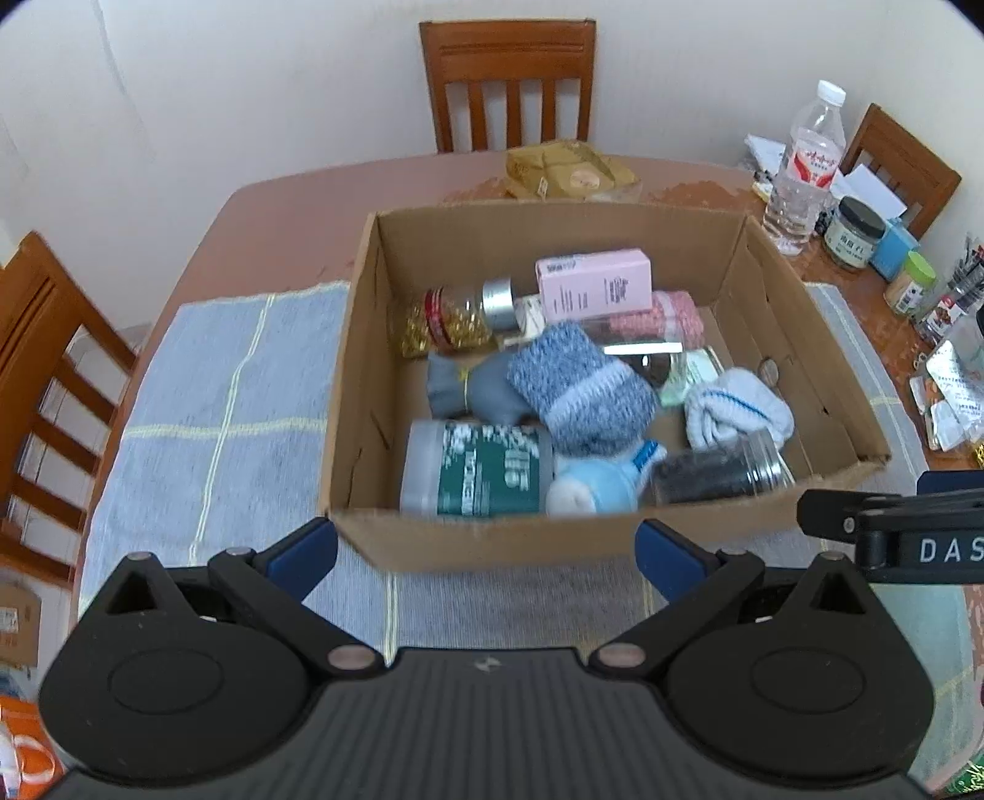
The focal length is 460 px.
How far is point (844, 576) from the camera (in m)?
0.070
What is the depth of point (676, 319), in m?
0.293
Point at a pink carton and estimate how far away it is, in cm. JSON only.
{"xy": [589, 284], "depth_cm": 28.3}
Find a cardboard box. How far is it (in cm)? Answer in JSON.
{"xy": [760, 312], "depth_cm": 28.2}
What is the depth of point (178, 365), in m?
0.327
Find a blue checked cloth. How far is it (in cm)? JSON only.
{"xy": [216, 465], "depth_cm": 27.8}
